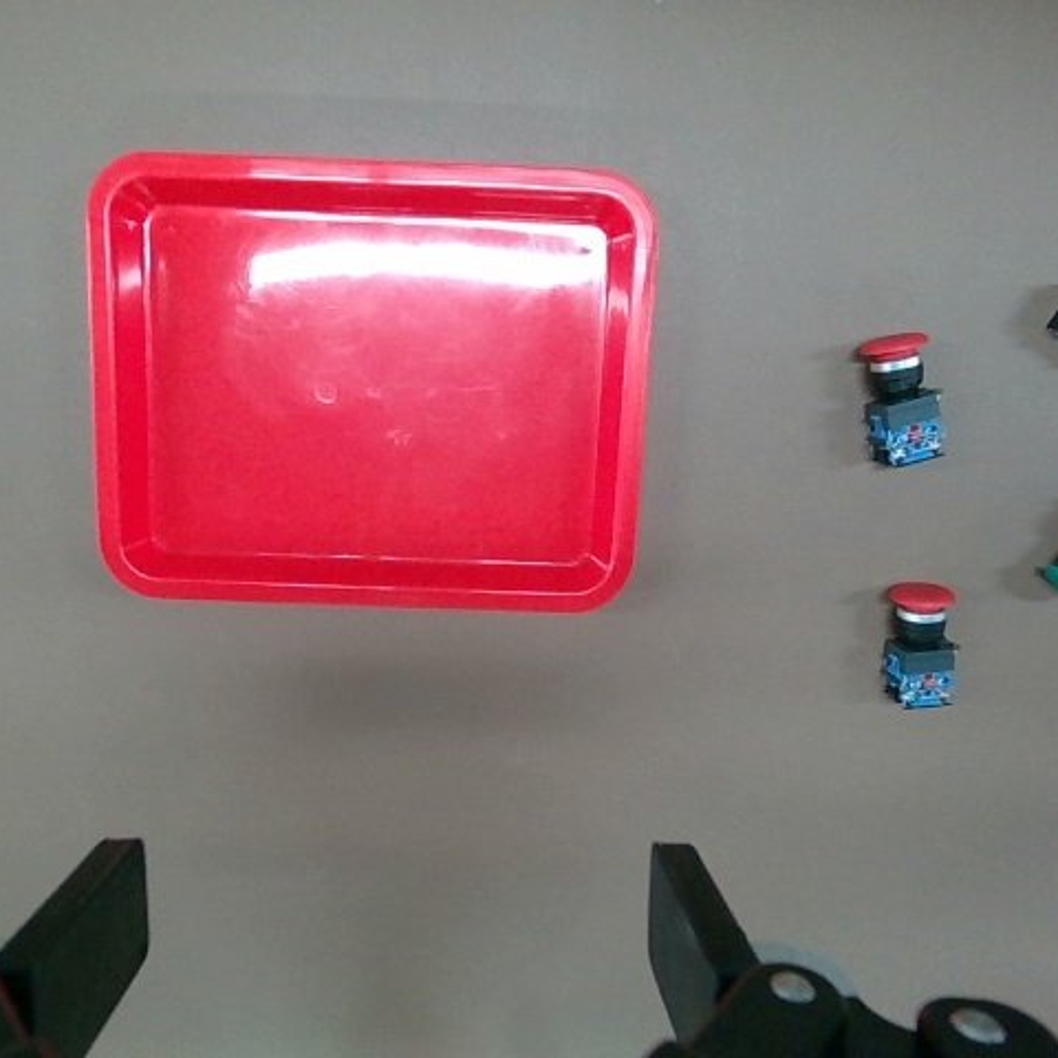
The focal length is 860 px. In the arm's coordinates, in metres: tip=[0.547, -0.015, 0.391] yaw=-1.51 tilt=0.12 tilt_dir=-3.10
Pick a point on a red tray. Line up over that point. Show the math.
Red tray: at (624, 373)
Going straight down, the gripper lands at: (438, 506)
Offset right in the image: about 0.114 m
Offset up in the image: about 0.082 m
Image right, in the arm's axes = (cos(yaw), sin(yaw)) = (cos(-1.51), sin(-1.51)) = (0.061, -0.998)
Image up, in the arm's axes = (-sin(yaw), cos(yaw)) = (0.998, 0.061)
Move = offset right * image right + offset up * image up = 0.114 * (0.061, -0.998) + 0.082 * (0.998, 0.061) = (0.089, -0.109) m
Target = tip + move = (0.547, -0.015) + (0.089, -0.109) = (0.636, -0.124) m
Distance to move = sqrt(0.089^2 + (-0.109)^2) = 0.141 m
Already lined up (within 0.02 m)? 0.141 >= 0.02, so no
